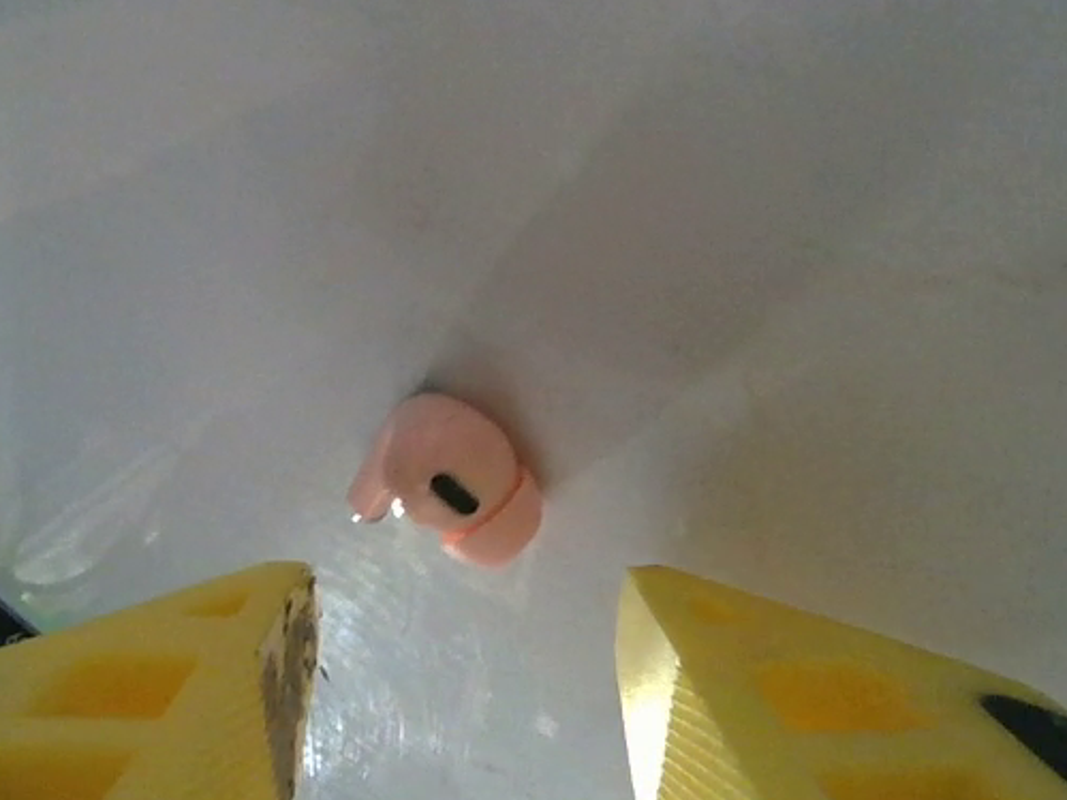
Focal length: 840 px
Tip to tip, the small glossy pink plastic earbud measures about 22 millimeters.
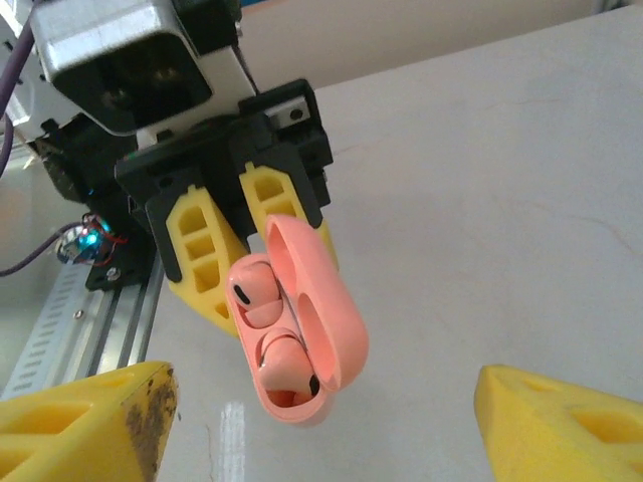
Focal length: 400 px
Tip to tip, the charging case measures about 64 millimeters.
